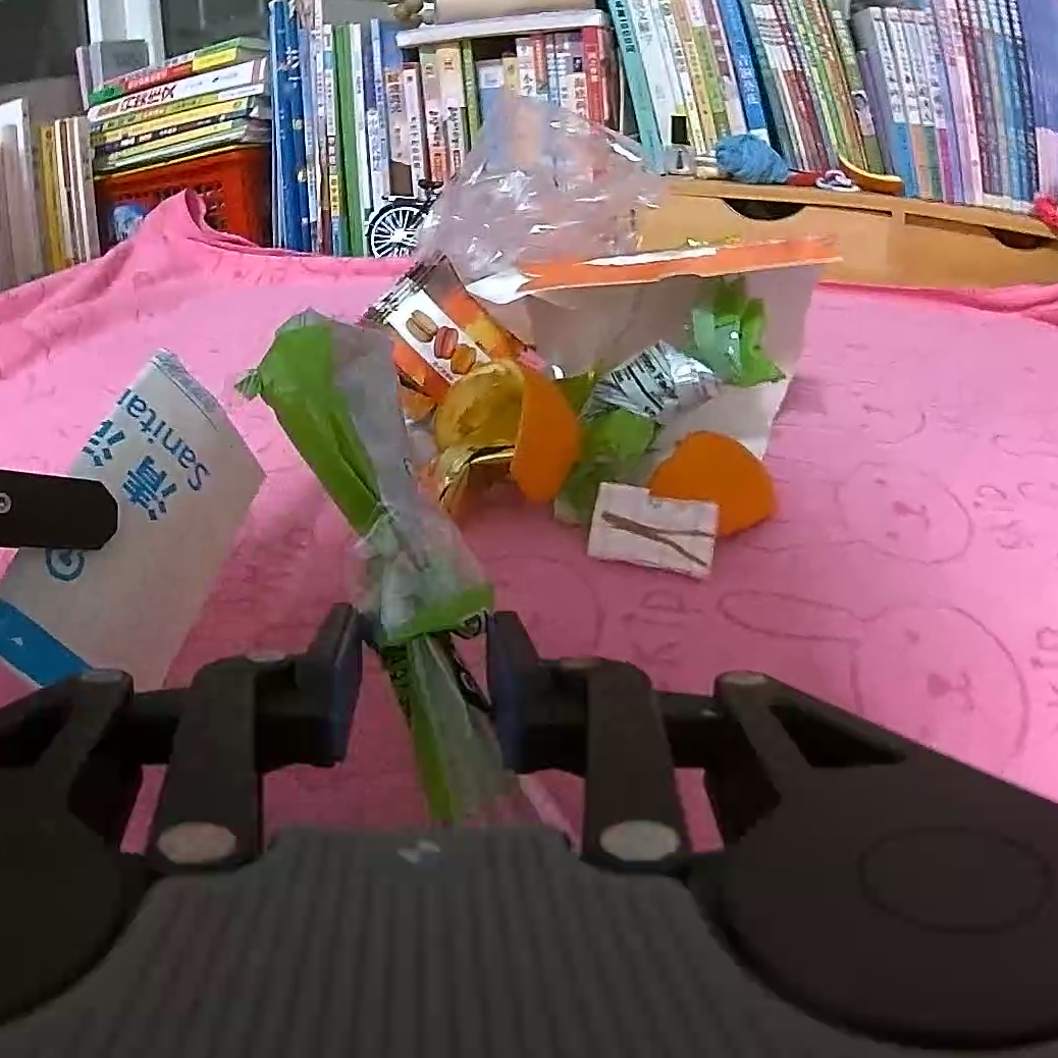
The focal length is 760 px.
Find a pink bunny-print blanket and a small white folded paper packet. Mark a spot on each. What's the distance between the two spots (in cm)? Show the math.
Pink bunny-print blanket: pixel (992, 527), depth ≈ 23.7 cm
Small white folded paper packet: pixel (653, 529), depth ≈ 24.3 cm
Difference across the image ≈ 14.8 cm
Depth difference = 24.3 - 23.7 = 0.6 cm
Straight-line distance = sqrt(difference across the image^2 + depth difference^2) = sqrt(14.8^2 + 0.6^2) = 14.8 cm
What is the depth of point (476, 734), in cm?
11.9
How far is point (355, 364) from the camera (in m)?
0.171
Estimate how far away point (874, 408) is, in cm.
34.4
